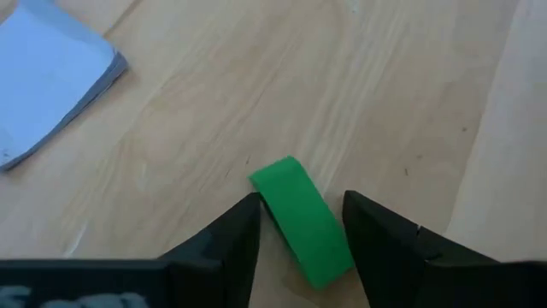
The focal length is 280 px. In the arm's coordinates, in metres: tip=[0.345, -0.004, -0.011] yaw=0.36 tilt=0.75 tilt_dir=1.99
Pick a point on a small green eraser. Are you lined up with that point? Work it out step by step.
Small green eraser: at (302, 222)
Where the gripper would land if lowered straight down: (300, 202)
Error right in the picture ≈ 0.000 m
Error up in the picture ≈ -0.008 m
Picture right, in the arm's axes = (cos(yaw), sin(yaw)) = (cos(0.36), sin(0.36)) = (0.936, 0.352)
Picture up, in the arm's axes = (-sin(yaw), cos(yaw)) = (-0.352, 0.936)
Move = error right × picture right + error up × picture up = 0.000 × (0.936, 0.352) + (-0.008) × (-0.352, 0.936) = (0.003, -0.007) m
New position = tip + move = (0.345, -0.004) + (0.003, -0.007) = (0.348, -0.011) m
Length of the move = √(0.003² + (-0.007)²) = 0.008 m
Lined up (within 0.02 m)? 0.008 < 0.02, so yes
